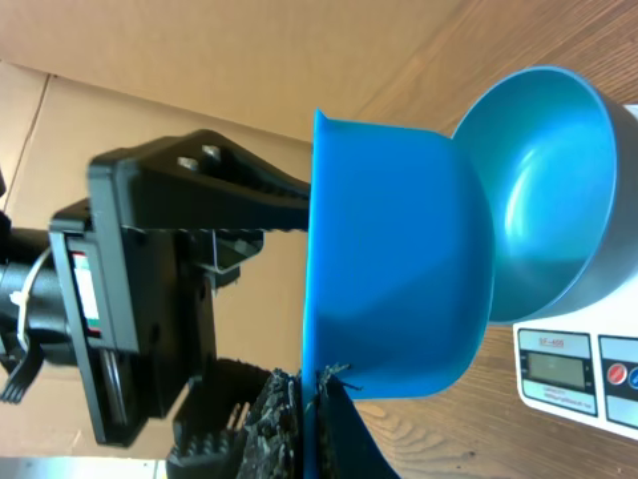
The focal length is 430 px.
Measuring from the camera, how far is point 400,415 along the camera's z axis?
1.764ft

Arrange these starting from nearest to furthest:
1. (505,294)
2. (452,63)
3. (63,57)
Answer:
(505,294), (452,63), (63,57)

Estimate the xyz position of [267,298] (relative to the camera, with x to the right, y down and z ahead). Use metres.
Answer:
(-0.108, 0.125, 0.911)

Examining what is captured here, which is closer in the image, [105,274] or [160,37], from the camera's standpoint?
[105,274]

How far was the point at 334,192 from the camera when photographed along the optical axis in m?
0.10

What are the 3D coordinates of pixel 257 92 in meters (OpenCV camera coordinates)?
(-0.114, -0.271, 0.793)

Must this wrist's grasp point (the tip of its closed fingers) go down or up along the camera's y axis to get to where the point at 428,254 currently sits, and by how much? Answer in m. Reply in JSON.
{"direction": "up", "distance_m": 0.031}

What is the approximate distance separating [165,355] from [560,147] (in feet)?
0.99

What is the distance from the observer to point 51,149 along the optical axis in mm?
746

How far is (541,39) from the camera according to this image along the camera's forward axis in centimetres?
40.8

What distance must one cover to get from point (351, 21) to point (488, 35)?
0.674 feet

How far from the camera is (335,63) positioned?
0.70 metres

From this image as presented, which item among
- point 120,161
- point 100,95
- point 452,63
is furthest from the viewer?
point 100,95

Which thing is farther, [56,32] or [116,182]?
[56,32]

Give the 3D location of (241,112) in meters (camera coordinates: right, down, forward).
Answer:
(-0.155, -0.253, 0.857)

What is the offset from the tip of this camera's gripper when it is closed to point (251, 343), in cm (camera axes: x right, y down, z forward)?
(-13.6, 17.8, 78.5)

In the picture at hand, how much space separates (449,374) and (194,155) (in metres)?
0.11

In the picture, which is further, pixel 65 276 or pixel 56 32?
pixel 56 32

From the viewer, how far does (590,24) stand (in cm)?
35.7

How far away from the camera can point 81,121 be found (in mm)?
774

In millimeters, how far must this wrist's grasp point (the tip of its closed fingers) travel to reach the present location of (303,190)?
82

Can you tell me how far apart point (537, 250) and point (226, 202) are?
0.28 metres

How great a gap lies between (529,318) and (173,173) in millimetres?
209

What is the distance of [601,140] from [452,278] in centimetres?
25.9

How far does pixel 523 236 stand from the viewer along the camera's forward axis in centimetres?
34.7

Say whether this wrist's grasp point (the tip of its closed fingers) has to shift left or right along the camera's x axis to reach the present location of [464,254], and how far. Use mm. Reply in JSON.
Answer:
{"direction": "right", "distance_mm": 34}

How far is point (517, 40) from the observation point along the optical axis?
44.0 centimetres
